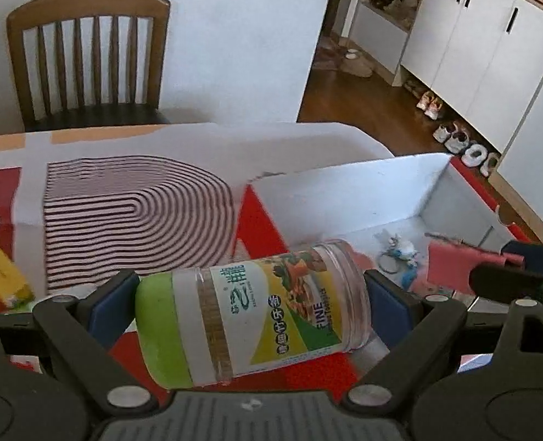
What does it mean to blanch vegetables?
Boil them briefly, then chill in ice water
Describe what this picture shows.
A dark gripper holds a labelled container with a green end above a table, beside an open white and red box with a few things in it and a wooden chair behind.
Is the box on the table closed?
No, it's open.
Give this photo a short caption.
Gripper holding a container over a table
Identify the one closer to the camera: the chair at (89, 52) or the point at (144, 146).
point at (144, 146)
